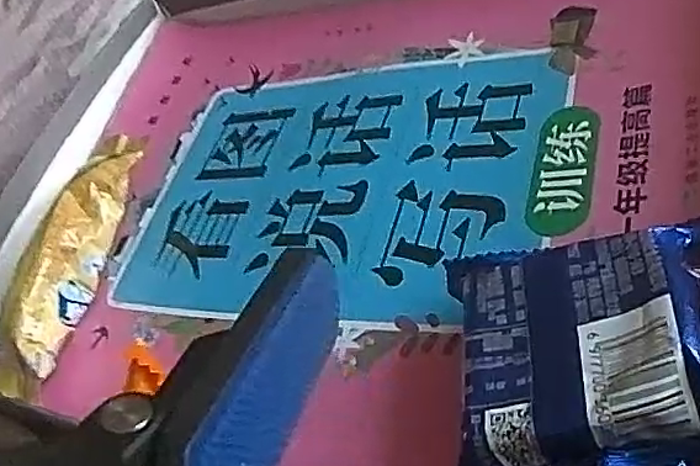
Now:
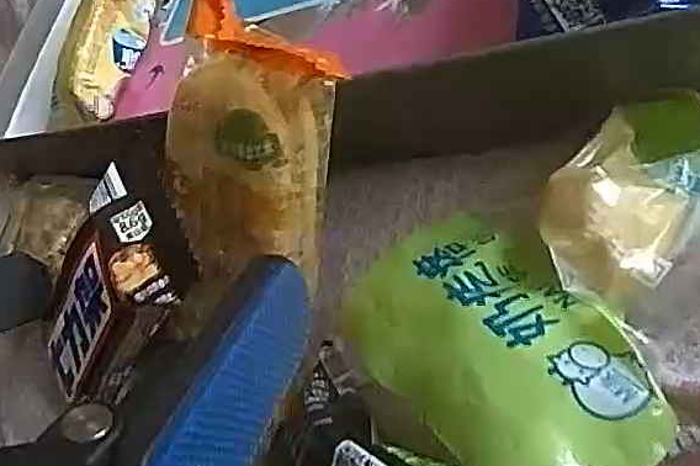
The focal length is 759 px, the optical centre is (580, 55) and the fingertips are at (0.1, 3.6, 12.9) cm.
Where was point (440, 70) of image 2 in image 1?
out of view
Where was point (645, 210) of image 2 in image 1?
out of view
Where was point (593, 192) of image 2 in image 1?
out of view
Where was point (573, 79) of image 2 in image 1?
out of view
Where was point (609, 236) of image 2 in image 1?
out of view
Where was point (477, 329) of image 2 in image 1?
out of view
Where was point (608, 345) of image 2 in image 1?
out of view
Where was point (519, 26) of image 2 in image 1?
[460, 465]
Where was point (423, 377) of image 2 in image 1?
out of view
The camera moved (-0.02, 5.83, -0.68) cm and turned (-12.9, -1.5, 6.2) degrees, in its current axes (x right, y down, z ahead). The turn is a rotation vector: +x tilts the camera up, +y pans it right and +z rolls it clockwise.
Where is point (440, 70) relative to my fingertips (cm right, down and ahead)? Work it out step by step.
Match in image 1: out of view, so can't triangulate
Estimated depth ≈ 15.4 cm
Right of the camera = (x − centre x) × depth / focal length = (440 − 580) × 15.4 / 759 = -2.8 cm
Down from the camera = (y − centre y) × depth / focal length = (70 − 55) × 15.4 / 759 = 0.3 cm
Offset = (right, down, depth) − fingertips = (-2.8, 0.3, 15.4) − (0.1, 3.6, 12.9) = (-2.9, -3.3, 2.5) cm
If I closed now, would that point be between the fingertips? no
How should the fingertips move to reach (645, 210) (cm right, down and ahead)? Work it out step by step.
Match in image 1: out of view, so can't triangulate
Estimated depth ≈ 14.1 cm
Right of the camera = (x − centre x) × depth / focal length = (645 − 580) × 14.1 / 759 = 1.2 cm
Down from the camera = (y − centre y) × depth / focal length = (210 − 55) × 14.1 / 759 = 2.9 cm
Offset = (right, down, depth) − fingertips = (1.2, 2.9, 14.1) − (0.1, 3.6, 12.9) = (1.1, -0.7, 1.2) cm
If I closed now, would that point be between the fingertips? maybe
